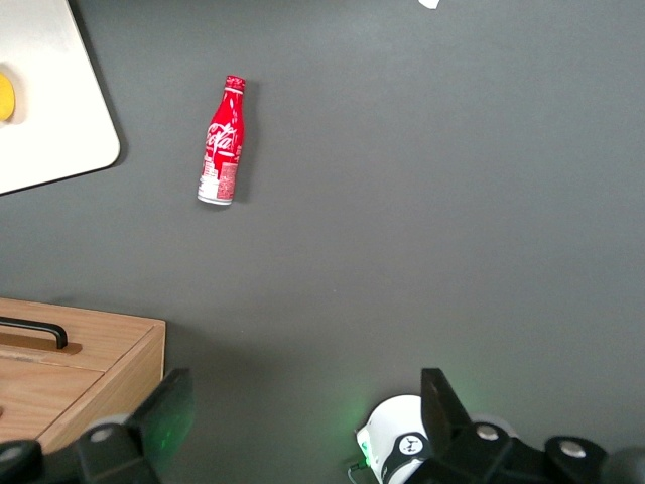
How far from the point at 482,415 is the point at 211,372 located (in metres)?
0.507

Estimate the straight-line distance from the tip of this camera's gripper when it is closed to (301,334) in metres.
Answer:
0.534

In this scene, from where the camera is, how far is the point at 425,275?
2.158ft

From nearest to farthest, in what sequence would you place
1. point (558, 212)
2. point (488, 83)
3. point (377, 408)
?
point (488, 83) < point (558, 212) < point (377, 408)

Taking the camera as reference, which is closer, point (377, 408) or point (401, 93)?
point (401, 93)

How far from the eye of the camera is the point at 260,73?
579 millimetres

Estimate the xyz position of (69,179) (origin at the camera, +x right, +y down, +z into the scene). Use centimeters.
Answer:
(-40.6, -9.9, 60.5)

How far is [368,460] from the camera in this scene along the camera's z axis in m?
0.694

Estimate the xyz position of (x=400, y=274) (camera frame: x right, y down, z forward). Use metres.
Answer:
(0.124, 0.054, 0.656)

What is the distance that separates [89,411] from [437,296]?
0.525 meters

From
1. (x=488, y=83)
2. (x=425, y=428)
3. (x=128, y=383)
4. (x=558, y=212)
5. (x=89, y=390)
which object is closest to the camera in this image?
(x=425, y=428)

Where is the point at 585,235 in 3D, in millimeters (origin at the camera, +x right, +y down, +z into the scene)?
(434, -12, 647)

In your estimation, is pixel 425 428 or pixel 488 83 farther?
pixel 488 83

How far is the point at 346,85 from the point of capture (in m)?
0.585

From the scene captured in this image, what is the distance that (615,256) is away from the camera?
2.157ft

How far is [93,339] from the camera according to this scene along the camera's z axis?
56.6 centimetres

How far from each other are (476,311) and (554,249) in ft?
0.547

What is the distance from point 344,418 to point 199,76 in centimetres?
63.4

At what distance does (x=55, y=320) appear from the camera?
0.601 metres

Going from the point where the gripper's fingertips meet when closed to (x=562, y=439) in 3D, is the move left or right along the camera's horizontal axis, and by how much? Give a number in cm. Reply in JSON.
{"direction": "right", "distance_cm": 6.7}

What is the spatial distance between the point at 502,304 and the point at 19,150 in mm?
818

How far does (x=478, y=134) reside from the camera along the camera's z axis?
60.5cm

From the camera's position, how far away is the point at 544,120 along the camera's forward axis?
60.3 centimetres

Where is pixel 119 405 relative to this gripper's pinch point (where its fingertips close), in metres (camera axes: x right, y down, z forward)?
(-0.271, 0.167, 0.365)

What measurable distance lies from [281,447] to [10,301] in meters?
0.532

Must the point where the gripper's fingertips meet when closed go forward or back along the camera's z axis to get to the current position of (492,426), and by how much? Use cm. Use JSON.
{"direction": "back", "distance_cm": 5.6}

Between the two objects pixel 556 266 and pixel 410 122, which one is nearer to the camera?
pixel 410 122
